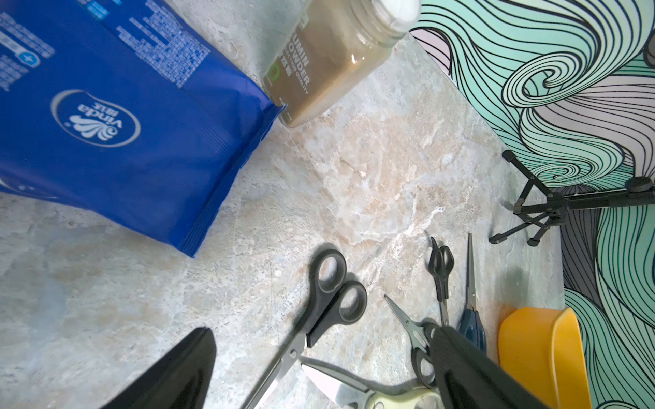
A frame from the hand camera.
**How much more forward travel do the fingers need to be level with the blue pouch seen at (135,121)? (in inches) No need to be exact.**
2 inches

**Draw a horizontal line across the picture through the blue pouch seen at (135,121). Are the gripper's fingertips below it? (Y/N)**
Y

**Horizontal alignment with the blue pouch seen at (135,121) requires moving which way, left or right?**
Left

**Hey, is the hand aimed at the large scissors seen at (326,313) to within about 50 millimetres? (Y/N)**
N

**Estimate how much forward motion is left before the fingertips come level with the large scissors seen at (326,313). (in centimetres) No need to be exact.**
6 centimetres

